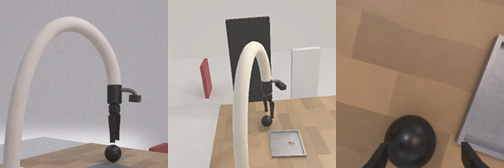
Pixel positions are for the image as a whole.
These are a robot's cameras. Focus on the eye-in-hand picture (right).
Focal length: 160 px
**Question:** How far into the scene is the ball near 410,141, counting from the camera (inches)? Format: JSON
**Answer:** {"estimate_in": 5.8}

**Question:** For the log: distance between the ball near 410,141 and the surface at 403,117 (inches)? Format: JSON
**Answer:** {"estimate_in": 1.1}

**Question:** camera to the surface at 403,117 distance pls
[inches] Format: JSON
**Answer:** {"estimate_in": 6.6}

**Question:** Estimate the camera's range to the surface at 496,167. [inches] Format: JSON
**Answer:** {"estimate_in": 8.1}

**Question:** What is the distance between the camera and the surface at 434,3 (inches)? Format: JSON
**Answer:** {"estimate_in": 7.6}

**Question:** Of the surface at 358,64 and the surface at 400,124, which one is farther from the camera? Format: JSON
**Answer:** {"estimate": "surface at 358,64"}

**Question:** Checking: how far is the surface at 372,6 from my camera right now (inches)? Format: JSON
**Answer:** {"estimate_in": 7.6}

